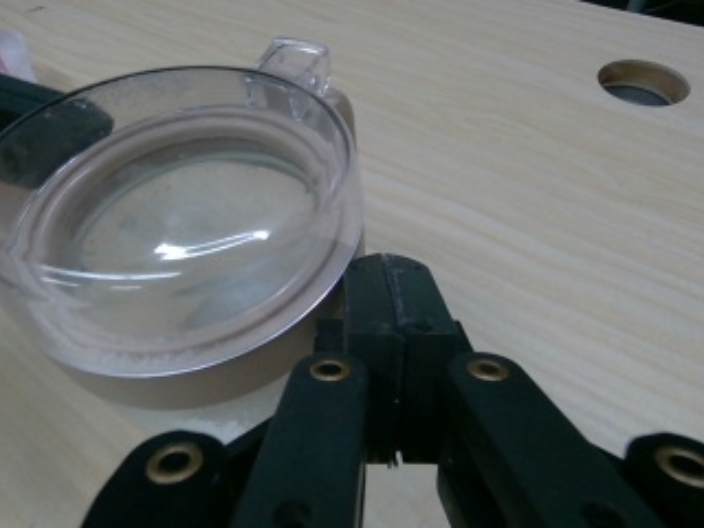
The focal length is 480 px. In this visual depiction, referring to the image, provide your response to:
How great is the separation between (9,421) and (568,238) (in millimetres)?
239

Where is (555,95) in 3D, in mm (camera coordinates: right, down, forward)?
(119, -99, 282)

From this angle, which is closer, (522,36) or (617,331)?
(617,331)

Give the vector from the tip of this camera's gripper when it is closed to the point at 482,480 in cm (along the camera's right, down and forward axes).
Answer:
(1.2, 2.3, -4.7)

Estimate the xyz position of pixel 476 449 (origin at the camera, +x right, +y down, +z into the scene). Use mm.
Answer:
(16, 24, 62)

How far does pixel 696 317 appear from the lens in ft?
0.62

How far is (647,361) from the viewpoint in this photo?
179 millimetres

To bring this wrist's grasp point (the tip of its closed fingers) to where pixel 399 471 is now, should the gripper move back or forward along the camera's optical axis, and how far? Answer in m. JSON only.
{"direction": "forward", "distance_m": 0.046}

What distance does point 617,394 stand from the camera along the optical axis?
6.76 inches

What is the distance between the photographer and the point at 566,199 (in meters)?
0.23

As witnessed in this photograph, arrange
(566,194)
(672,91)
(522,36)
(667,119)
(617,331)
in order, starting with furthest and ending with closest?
(522,36)
(672,91)
(667,119)
(566,194)
(617,331)

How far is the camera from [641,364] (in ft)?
0.59

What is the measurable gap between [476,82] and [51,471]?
0.947 feet

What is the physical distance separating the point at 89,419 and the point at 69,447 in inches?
0.43

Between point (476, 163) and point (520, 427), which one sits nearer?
point (520, 427)

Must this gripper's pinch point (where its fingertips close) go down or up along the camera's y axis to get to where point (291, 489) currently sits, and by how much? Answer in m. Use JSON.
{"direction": "down", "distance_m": 0.018}

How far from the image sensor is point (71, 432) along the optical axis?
17.1 centimetres

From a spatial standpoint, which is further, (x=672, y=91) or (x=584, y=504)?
(x=672, y=91)

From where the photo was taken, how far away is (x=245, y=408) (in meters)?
0.17

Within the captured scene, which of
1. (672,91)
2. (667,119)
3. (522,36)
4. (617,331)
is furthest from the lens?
(522,36)

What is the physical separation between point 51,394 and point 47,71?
256 mm

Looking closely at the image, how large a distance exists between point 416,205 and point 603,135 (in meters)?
0.12

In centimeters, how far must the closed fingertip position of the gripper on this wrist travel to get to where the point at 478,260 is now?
11.0

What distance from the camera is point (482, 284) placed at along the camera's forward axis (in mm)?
203

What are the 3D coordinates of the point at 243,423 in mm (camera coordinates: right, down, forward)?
(-39, 57, 170)

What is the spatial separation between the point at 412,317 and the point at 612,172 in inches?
8.15

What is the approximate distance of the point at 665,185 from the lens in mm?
234
